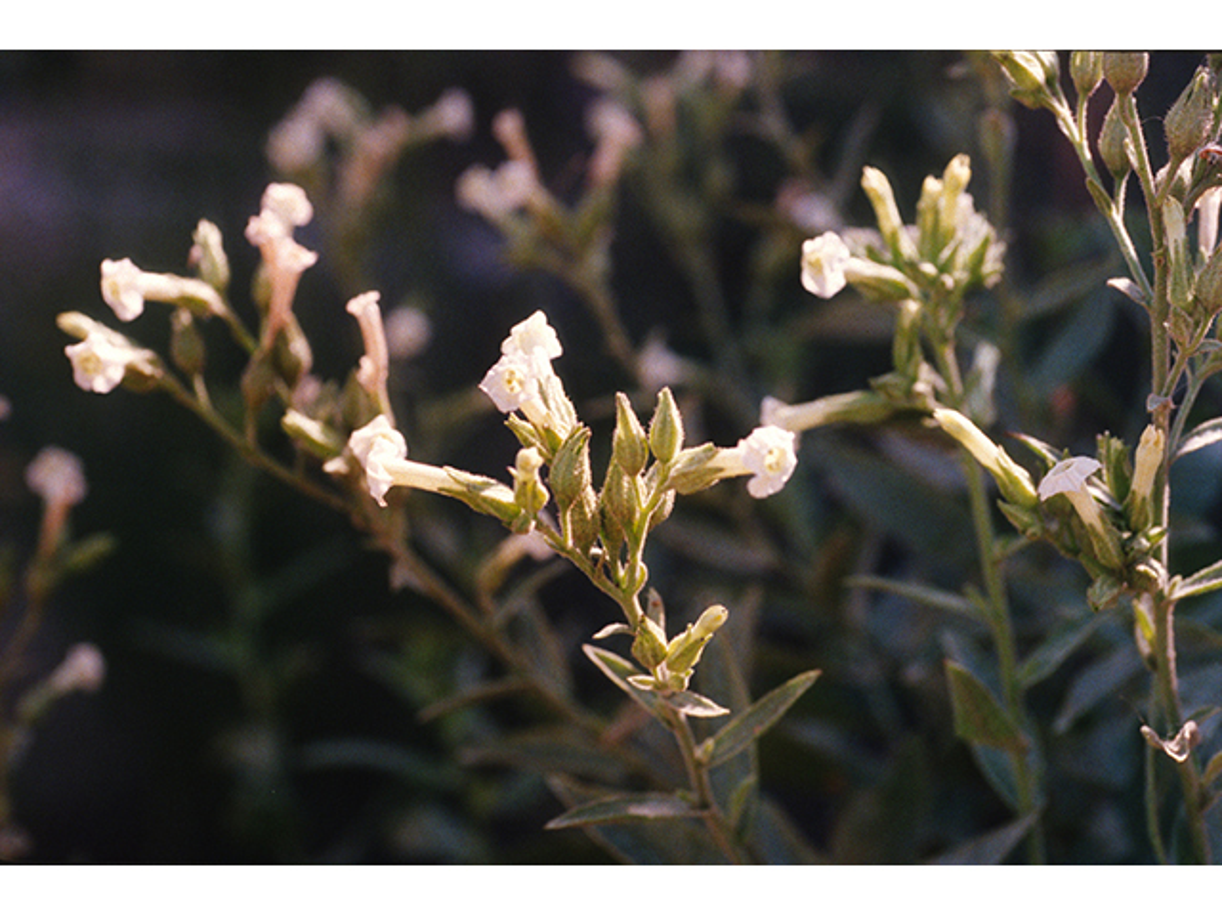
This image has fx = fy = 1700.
- I want to know how far the green flower bud at x=1192, y=115 is from the camera. Round it. Tell me briefly.
- Roughly 10 inches from the viewpoint.
- I want to know how far the slender flower tube at x=151, y=287 is from the camera. Round it. Tell me briefly.
- Roughly 12 inches from the viewpoint.
- I want to know how far the flower bud at x=1144, y=478 is from the camera. Round it. Tell me briefly.
- Roughly 10 inches from the viewpoint.
- I want to know how far the small leaf at x=625, y=810 is from the camera. Round it. Tell me briefly.
- Roughly 11 inches from the viewpoint.
- I want to know how far pixel x=1106, y=518 is from the camera. Round it. Tell me briefly.
- Roughly 10 inches from the viewpoint.
- I want to know how far pixel x=281, y=358 is from the camera. Round it. Tell me briefly.
- Roughly 12 inches from the viewpoint.
- need distance the small leaf at x=625, y=810 to the slender flower tube at x=151, y=287
Round it. Tell me briefly.
- Roughly 5 inches.
